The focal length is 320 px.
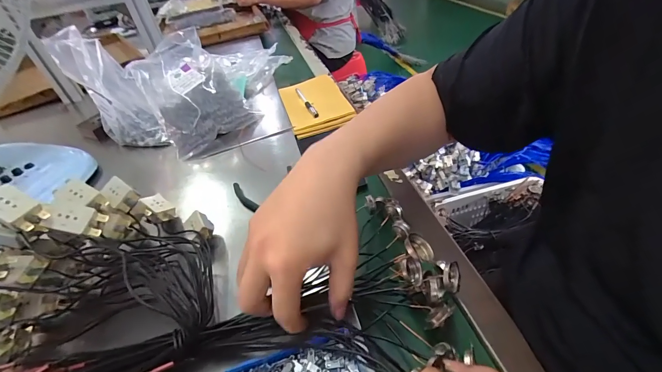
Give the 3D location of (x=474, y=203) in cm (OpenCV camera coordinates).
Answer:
(50.3, 6.0, 111.6)

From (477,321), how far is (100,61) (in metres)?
0.724

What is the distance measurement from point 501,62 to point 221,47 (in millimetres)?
962

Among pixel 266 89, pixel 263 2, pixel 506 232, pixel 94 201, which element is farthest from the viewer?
pixel 263 2

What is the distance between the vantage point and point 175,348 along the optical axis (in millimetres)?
280

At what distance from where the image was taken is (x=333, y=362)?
10.73 inches

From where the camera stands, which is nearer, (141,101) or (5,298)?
(5,298)

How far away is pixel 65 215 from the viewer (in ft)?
0.991

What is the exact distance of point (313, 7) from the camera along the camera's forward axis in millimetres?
1363

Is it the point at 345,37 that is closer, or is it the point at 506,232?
the point at 506,232

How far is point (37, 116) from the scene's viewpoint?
87.3 centimetres

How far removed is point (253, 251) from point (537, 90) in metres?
0.272

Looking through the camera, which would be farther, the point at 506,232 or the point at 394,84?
the point at 394,84

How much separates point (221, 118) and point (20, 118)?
0.683m

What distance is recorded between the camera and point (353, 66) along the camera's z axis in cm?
166.8

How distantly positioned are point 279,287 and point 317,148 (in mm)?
123

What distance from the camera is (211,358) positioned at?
29.6 cm

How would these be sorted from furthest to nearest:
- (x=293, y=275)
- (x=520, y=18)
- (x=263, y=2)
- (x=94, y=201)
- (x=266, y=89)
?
(x=263, y=2)
(x=266, y=89)
(x=94, y=201)
(x=520, y=18)
(x=293, y=275)

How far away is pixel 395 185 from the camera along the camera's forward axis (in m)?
0.468

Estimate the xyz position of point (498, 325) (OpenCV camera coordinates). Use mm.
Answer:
(160, 133, 304)

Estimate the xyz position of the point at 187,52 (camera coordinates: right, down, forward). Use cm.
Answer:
(-28.5, -26.5, 63.2)

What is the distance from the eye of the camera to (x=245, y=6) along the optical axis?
4.658 ft

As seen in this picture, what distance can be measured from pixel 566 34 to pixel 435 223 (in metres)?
0.240
